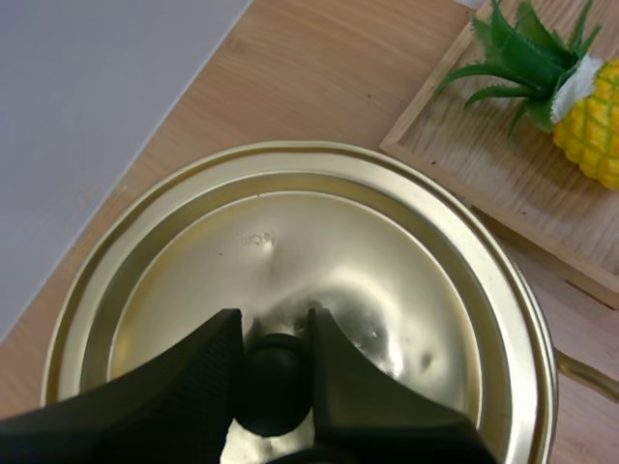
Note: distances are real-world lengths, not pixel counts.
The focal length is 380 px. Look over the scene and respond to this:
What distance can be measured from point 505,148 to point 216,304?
0.618ft

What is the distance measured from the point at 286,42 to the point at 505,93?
0.154 m

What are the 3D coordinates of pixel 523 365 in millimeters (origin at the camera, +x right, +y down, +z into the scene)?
(72, 47, 128)

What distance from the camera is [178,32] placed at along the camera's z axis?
0.281m

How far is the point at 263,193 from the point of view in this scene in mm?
145

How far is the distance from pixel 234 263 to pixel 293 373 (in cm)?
5.0

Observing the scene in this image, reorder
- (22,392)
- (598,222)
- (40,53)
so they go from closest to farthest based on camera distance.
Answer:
(598,222) → (22,392) → (40,53)

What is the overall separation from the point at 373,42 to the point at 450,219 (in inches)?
6.89

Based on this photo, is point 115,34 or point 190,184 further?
point 115,34

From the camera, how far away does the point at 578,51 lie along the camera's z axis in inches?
6.97

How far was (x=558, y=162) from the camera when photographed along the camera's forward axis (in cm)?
21.8

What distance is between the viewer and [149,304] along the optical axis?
0.477ft

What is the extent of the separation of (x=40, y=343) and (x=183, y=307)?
0.187m

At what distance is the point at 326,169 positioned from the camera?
140mm

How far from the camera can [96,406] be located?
0.213 feet

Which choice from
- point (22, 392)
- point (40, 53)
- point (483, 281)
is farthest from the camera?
point (40, 53)

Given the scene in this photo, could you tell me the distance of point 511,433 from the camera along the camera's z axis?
0.127 m

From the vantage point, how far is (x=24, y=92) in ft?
0.971

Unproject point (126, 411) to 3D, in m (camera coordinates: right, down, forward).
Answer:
(-0.032, 0.031, 0.063)

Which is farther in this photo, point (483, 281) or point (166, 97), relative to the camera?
point (166, 97)

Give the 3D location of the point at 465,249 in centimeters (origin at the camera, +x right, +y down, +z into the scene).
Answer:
(5.4, 0.7, 13.5)

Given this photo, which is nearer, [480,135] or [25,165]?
[480,135]

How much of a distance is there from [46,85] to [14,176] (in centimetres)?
7.6
